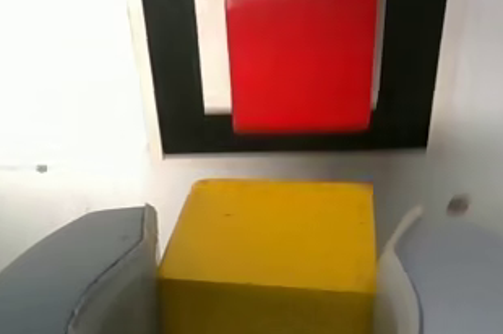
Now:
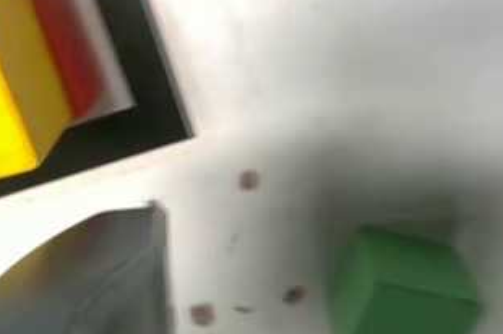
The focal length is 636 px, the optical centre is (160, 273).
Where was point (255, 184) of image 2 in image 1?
[462, 208]
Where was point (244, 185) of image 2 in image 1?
[451, 208]
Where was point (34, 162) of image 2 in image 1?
[364, 186]
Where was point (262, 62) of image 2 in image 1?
out of view
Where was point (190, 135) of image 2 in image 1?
[422, 146]
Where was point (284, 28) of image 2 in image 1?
out of view
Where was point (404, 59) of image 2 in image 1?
out of view
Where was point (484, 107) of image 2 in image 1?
out of view
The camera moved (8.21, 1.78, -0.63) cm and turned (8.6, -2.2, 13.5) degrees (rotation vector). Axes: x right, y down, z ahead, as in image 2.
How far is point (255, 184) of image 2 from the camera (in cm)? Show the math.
In image 1: (462, 208)
Lens distortion: small
Without the rotation = (462, 208) rotated by (-8.6, 2.2, -13.5) degrees = (476, 231)
Parallax in x = 476 - 255 = 221 px
Pixels from centre = 476 - 160 = 316 px
Depth = (focal length · move right - pixels from centre · move ahead) / parallax = (636 · 8.21 - 316 · (-0.63)) / 221 = (5221.56 - (-199.08)) / 221 = 5420.64 / 221 = 24.5 cm
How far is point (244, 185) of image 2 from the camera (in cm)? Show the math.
In image 1: (451, 208)
Lens distortion: small
Without the rotation = (451, 208) rotated by (-8.6, 2.2, -13.5) degrees = (465, 233)
Parallax in x = 465 - 244 = 221 px
Pixels from centre = 465 - 160 = 305 px
Depth = (focal length · move right - pixels from centre · move ahead) / parallax = (636 · 8.21 - 305 · (-0.63)) / 221 = (5221.56 - (-192.15)) / 221 = 5413.71 / 221 = 24.5 cm
